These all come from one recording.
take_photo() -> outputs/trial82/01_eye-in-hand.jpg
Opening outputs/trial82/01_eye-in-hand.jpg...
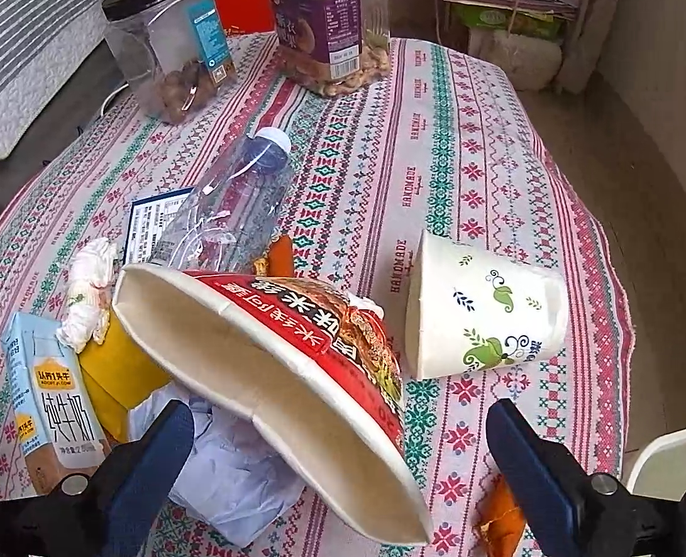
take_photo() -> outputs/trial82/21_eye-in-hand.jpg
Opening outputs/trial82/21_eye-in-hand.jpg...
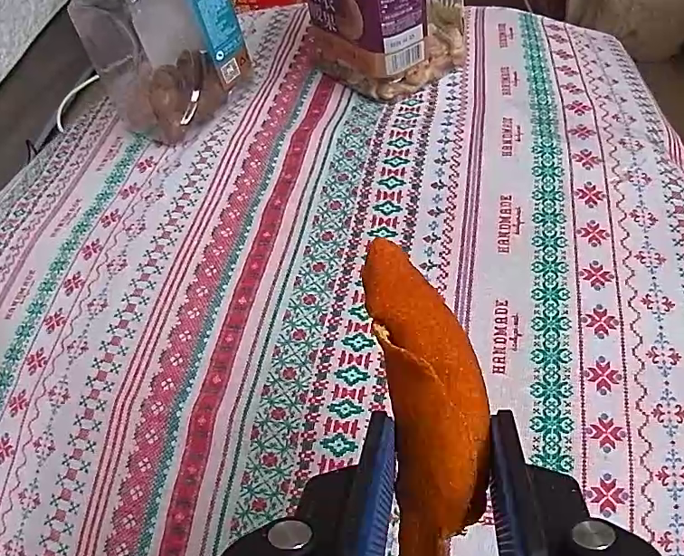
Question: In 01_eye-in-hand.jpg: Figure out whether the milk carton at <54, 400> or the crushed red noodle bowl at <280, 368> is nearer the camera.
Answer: The crushed red noodle bowl.

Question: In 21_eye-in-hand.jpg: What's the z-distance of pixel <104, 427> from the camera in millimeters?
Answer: Roughly 272 mm.

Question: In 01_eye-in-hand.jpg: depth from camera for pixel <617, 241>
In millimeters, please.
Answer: Roughly 580 mm.

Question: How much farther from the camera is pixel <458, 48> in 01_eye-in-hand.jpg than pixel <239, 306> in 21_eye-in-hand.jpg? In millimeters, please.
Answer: 520 mm.

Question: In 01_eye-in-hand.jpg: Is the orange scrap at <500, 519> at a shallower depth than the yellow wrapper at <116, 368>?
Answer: Yes.

